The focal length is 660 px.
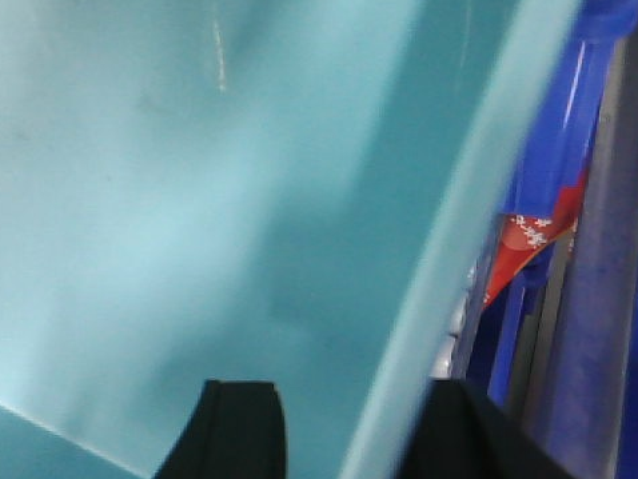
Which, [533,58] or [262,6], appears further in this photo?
[262,6]

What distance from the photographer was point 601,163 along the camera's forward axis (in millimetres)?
418

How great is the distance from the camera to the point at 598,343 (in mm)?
342

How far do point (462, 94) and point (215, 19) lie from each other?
77mm

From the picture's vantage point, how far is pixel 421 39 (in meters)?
0.20

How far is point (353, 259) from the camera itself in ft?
0.65

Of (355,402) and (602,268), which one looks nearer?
(355,402)

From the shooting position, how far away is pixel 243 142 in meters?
0.19

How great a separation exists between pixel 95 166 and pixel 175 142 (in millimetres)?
29

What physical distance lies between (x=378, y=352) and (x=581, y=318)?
0.19 metres

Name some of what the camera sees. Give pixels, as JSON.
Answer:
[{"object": "red packet", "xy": [526, 247]}]

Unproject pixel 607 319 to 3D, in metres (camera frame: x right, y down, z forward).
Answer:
(0.153, 0.043, 0.349)

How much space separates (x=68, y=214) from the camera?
0.692ft

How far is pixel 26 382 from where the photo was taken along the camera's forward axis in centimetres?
22.4

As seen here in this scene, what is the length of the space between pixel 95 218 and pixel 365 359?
0.10 metres

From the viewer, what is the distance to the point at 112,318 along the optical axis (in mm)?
209

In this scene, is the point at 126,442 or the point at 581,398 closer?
the point at 126,442

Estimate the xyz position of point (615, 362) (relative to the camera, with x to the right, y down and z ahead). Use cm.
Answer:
(15.1, 6.3, 33.5)
